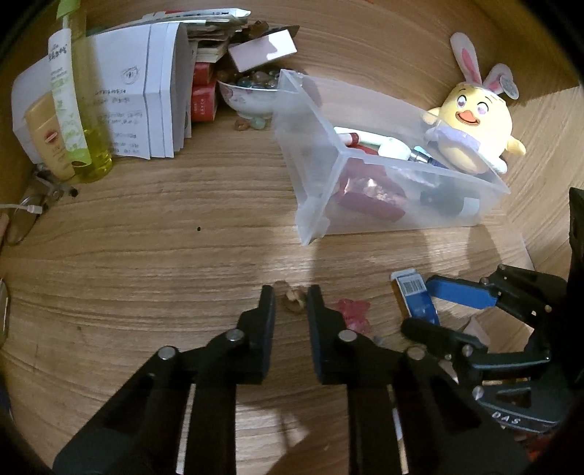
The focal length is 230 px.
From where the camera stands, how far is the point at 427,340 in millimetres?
108

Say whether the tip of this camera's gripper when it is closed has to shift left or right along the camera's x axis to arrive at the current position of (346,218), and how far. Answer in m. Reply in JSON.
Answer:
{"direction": "right", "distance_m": 0.037}

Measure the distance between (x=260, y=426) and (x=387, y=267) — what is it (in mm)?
139

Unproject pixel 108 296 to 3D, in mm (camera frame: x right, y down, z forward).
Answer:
(-117, 39, 104)

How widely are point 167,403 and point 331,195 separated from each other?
12.0cm

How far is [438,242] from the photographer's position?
0.628ft

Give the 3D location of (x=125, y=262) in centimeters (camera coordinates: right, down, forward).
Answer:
(-11.3, 1.7, 12.1)

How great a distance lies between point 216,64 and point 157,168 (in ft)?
0.447

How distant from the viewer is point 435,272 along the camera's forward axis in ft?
0.549

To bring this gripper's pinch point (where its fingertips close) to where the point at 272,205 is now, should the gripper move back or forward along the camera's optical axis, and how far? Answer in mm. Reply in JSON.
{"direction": "forward", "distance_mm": 45}

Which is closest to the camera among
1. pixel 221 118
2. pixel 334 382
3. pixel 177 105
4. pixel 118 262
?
pixel 334 382

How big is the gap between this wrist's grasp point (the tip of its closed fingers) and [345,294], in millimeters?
37

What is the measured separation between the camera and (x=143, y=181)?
0.164 m

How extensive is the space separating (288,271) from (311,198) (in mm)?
48

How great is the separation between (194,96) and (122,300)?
202 millimetres

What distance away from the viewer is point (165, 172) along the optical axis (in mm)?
175

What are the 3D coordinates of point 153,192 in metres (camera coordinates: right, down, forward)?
(-0.115, -0.036, 0.159)

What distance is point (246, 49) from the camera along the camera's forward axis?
17.8 cm

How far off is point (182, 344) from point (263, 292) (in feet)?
0.182

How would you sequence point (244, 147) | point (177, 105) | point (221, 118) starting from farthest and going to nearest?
point (221, 118) > point (244, 147) > point (177, 105)

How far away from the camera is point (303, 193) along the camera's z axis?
15.5 centimetres

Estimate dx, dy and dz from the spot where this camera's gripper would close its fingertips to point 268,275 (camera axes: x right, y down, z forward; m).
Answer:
(-0.014, -0.010, 0.008)

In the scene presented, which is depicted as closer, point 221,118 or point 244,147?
point 244,147

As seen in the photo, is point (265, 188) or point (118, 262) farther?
point (265, 188)

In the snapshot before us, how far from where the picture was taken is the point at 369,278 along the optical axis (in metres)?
0.152

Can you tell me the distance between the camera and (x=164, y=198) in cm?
15.7

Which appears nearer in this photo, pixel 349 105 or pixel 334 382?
pixel 334 382
